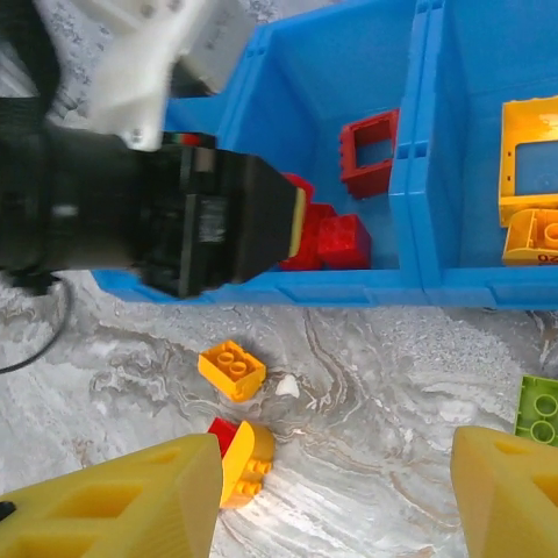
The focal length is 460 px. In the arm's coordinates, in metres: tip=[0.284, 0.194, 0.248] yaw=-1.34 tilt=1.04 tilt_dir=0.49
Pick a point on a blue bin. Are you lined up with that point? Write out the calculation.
Blue bin: at (443, 61)
Where the gripper would land if lowered vertically: (486, 514)
Error right in the image ≈ 0.036 m (measured parallel to the ground, though from here the point appears left of the landing spot)
Error up in the image ≈ 0.275 m
Image right, in the arm's axes = (cos(yaw), sin(yaw)) = (cos(-1.34), sin(-1.34)) = (0.229, -0.973)
Image up, in the arm's axes = (-sin(yaw), cos(yaw)) = (0.973, 0.229)
Move = error right * image right + error up * image up = 0.036 * (0.229, -0.973) + 0.275 * (0.973, 0.229) = (0.276, 0.028) m
New position = tip + move = (0.284, 0.194) + (0.276, 0.028) = (0.560, 0.222) m
Distance to move = sqrt(0.276^2 + 0.028^2) = 0.277 m
Lined up (within 0.02 m)? 0.277 >= 0.02, so no
